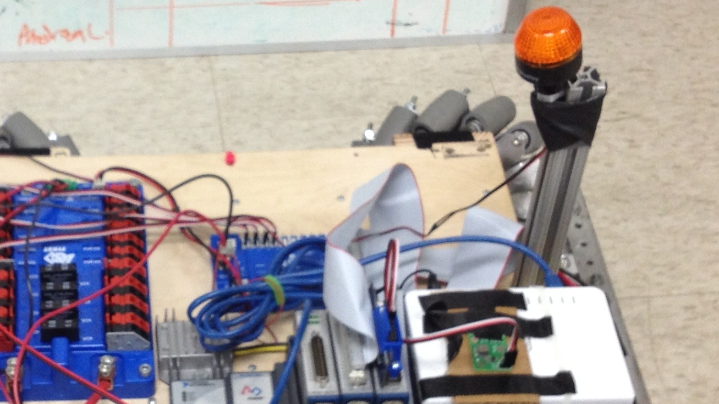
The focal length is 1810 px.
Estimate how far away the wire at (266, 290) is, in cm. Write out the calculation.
Endpoints: (188, 318), (325, 249)
Actual size ≈ 11.5 cm
Size in pixels = √((325 - 188)² + (318 - 249)²) = 153 px
Depth = focal length · actual size / size in pixels = 1810 · 11.5 / 153 = 136.0 cm
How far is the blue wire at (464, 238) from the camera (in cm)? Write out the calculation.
Endpoints: (359, 256), (569, 280)
Actual size ≈ 15.6 cm
Size in pixels = √((569 - 359)² + (280 - 256)²) = 211 px
Depth = focal length · actual size / size in pixels = 1810 · 15.6 / 211 = 133.8 cm
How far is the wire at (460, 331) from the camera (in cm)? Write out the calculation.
Endpoints: (406, 338), (516, 329)
Actual size ≈ 7.6 cm
Size in pixels = √((516 - 406)² + (338 - 329)²) = 110 px
Depth = focal length · actual size / size in pixels = 1810 · 7.6 / 110 = 125.1 cm
